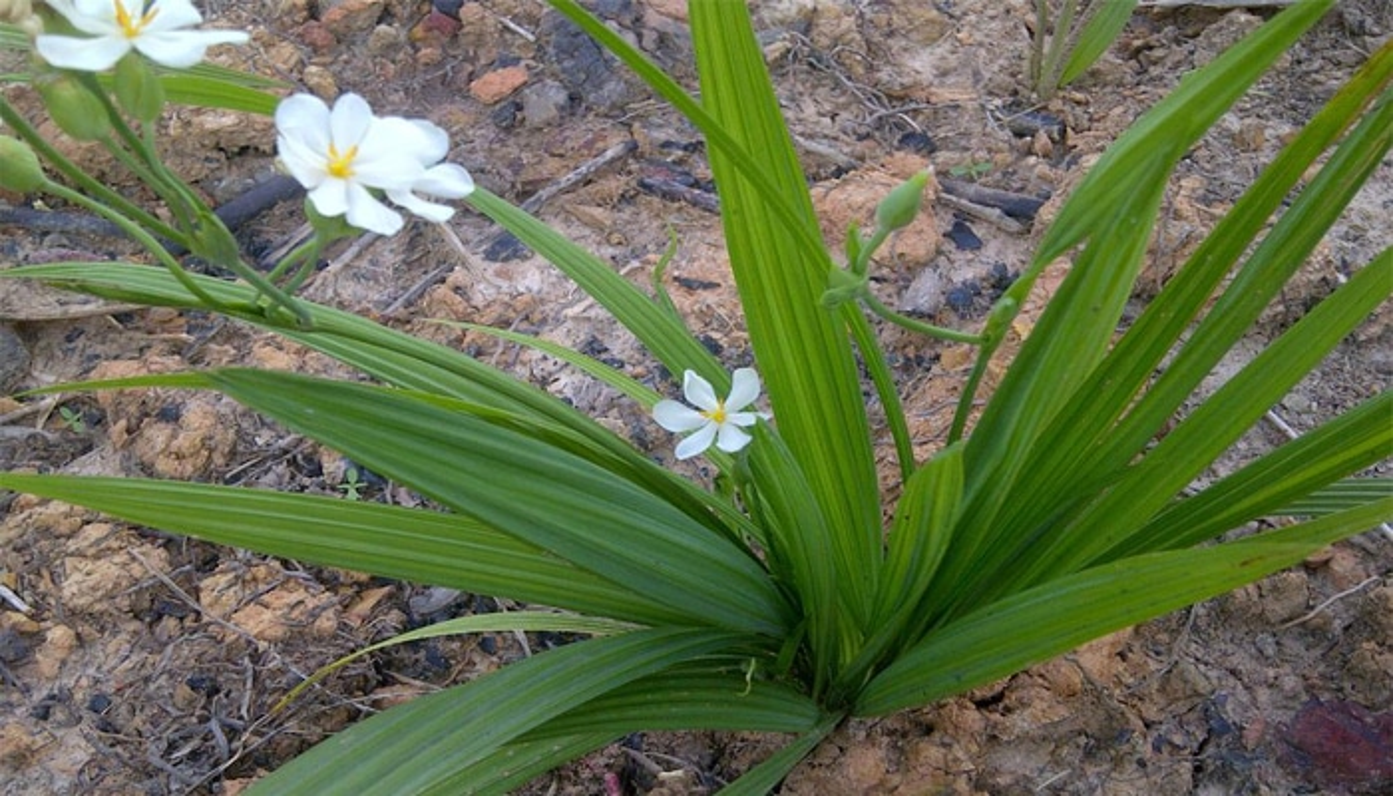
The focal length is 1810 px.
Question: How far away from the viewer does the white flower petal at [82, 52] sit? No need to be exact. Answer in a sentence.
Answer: I'd estimate 35 centimeters.

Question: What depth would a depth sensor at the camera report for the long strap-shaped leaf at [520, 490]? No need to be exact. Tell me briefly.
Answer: Estimated at 43 centimeters.

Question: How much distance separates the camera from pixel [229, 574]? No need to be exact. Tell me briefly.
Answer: Somewhere near 61 centimeters.

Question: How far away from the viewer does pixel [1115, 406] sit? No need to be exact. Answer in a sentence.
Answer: It's 47 centimeters away.

